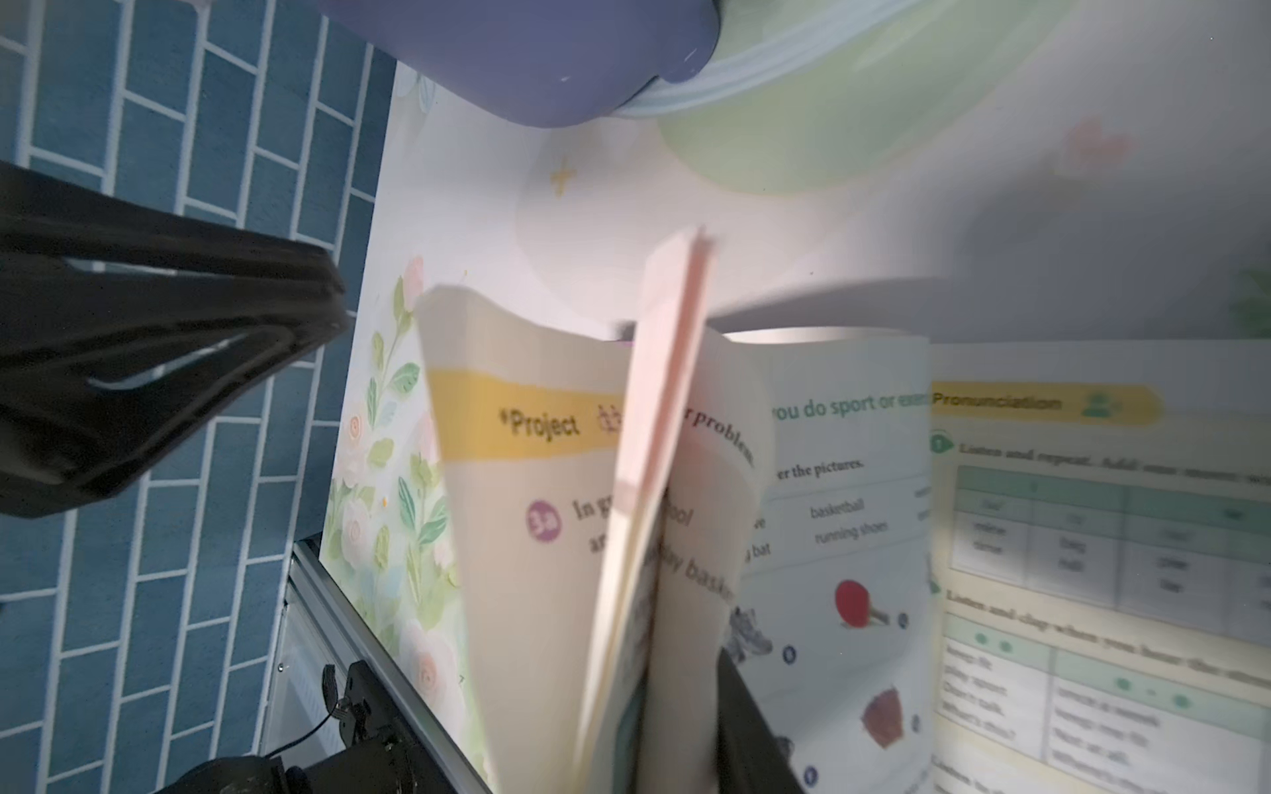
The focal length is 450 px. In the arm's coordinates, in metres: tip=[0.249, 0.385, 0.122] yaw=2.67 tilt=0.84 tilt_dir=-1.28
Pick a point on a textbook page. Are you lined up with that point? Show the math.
Textbook page: at (1101, 448)
Going straight down, the gripper lands at: (802, 568)
Offset right in the image ≈ 0.086 m
Offset up in the image ≈ 0.044 m
Image right, in the arm's axes = (cos(yaw), sin(yaw)) = (cos(2.67), sin(2.67)) = (-0.891, 0.454)
Image up, in the arm's axes = (-sin(yaw), cos(yaw)) = (-0.454, -0.891)
Move = offset right * image right + offset up * image up = 0.086 * (-0.891, 0.454) + 0.044 * (-0.454, -0.891) = (-0.097, 0.000) m
New position = tip + move = (0.249, 0.385) + (-0.097, 0.000) = (0.152, 0.385) m
Length of the move = sqrt((-0.097)^2 + 0.000^2) = 0.097 m
Lined up (within 0.02 m)? 0.097 >= 0.02, so no
